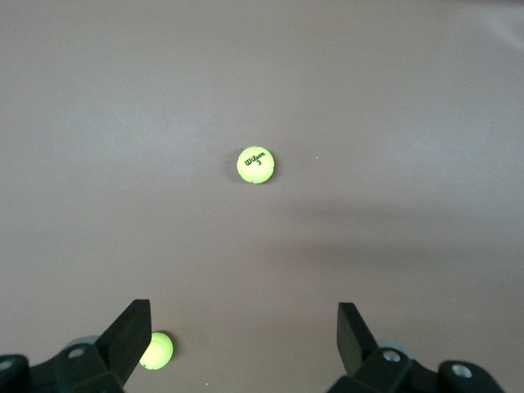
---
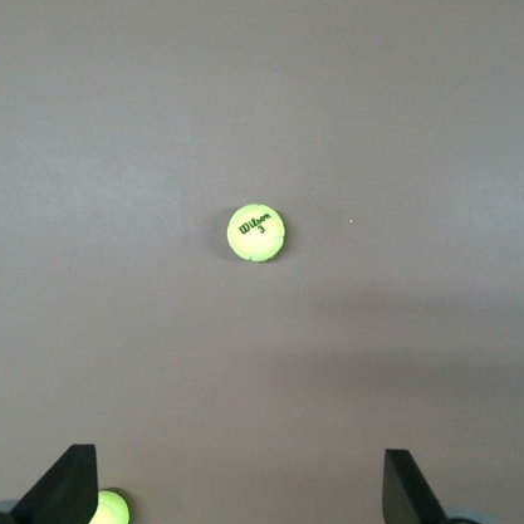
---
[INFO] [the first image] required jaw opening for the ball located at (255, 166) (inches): 2.7
